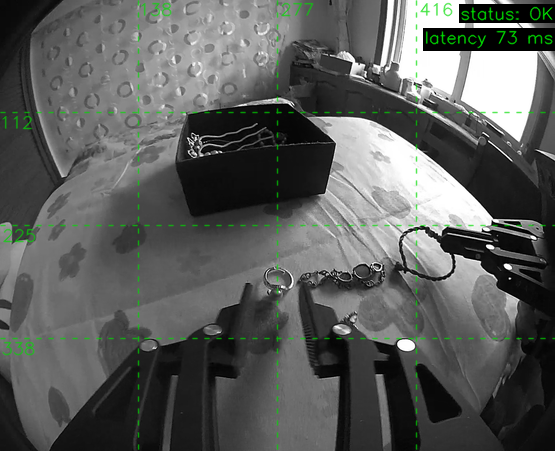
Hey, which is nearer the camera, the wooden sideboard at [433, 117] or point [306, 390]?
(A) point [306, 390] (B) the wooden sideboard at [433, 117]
A

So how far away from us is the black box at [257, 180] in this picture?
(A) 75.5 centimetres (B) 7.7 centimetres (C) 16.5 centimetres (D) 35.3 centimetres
C

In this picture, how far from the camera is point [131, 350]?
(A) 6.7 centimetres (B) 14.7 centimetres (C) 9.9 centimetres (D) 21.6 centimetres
C

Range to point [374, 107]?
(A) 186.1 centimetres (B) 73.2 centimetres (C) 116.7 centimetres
C

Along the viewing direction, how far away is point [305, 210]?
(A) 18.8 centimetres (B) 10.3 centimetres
A

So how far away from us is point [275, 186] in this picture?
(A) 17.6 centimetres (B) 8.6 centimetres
A

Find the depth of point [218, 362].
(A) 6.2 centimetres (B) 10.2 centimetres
A

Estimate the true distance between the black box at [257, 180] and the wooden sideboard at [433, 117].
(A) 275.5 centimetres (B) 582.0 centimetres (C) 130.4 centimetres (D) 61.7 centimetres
C

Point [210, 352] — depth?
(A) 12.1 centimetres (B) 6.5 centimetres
B

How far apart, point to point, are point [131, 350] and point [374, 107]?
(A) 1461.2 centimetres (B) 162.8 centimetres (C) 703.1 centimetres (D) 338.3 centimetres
B

